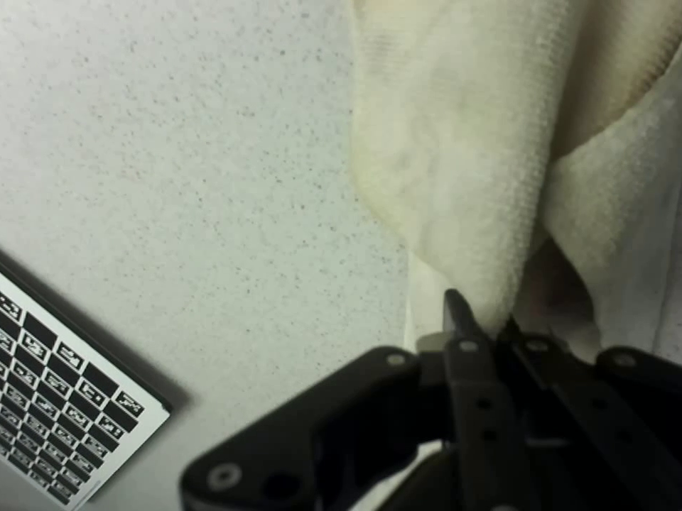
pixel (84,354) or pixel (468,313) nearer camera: pixel (468,313)
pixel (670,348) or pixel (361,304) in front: pixel (670,348)
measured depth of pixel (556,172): 14 cm
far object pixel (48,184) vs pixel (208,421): pixel (208,421)
